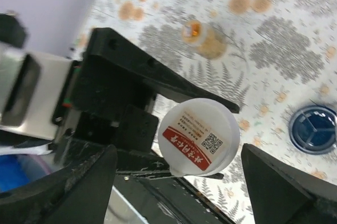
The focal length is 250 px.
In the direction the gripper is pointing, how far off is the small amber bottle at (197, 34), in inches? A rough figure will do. 10 in
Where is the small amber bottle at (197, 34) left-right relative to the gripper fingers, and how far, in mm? Right 27 mm
